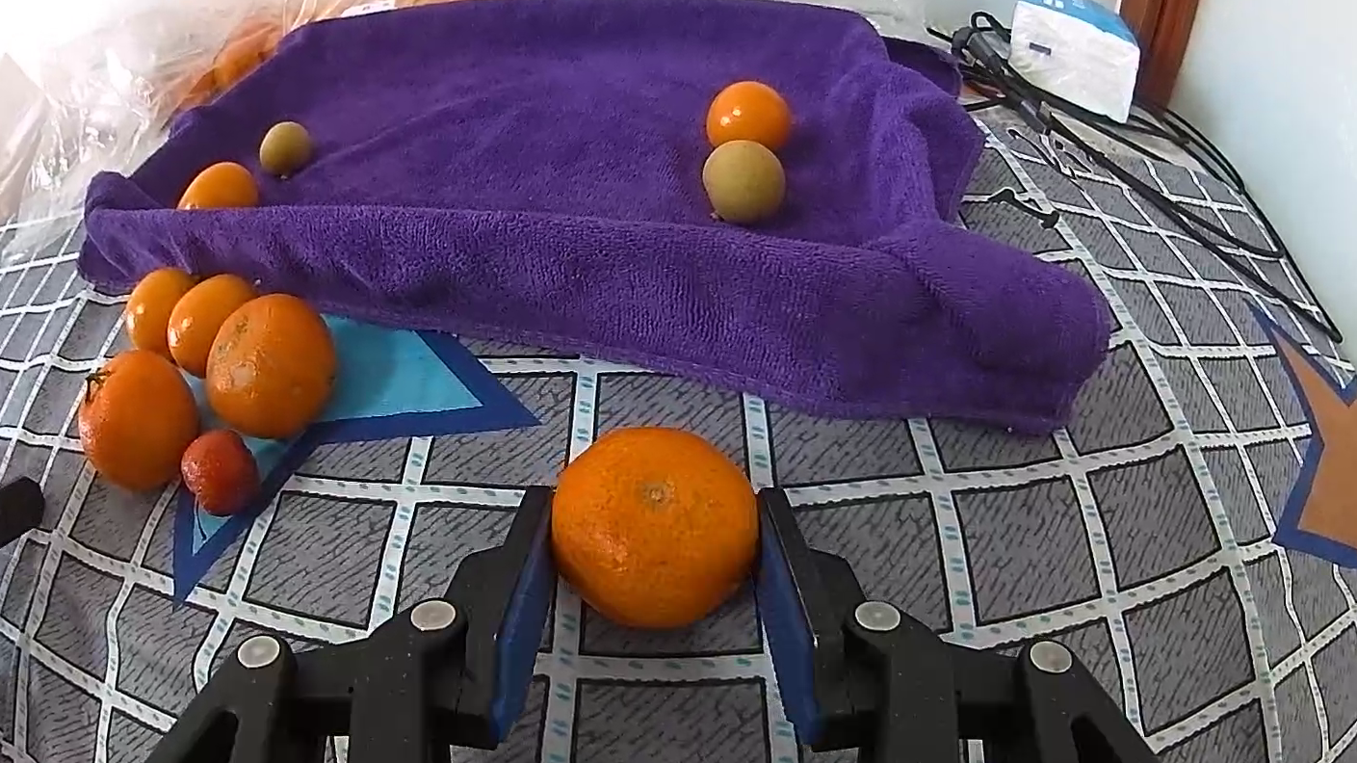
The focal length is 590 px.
In reality, the small orange located at (656, 524) is four centimetres wide.
Between the small orange located at (656, 524) and the purple towel, the one that comes first in depth is the small orange.
The straight-line distance between the small orange located at (656, 524) and the purple towel located at (501, 176) is sixteen centimetres.
